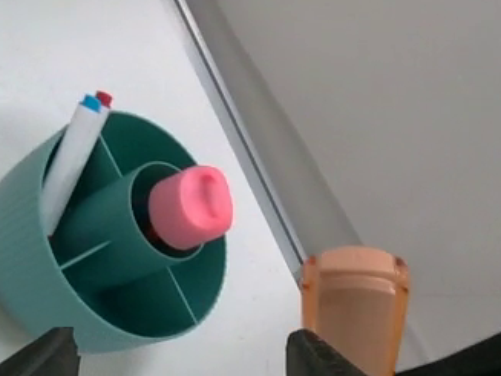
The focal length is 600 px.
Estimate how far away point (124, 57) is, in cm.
54.0
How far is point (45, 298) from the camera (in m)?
0.344
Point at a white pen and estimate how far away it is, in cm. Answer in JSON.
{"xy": [75, 151], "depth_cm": 34.9}
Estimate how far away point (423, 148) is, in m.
0.617
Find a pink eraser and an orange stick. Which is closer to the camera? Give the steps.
Pink eraser: at (193, 203), depth ≈ 32.8 cm
Orange stick: at (356, 304), depth ≈ 15.4 cm
Comparison: 15.4 < 32.8
Closer: orange stick
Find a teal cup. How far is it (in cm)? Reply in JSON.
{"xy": [40, 243], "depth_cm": 32.5}
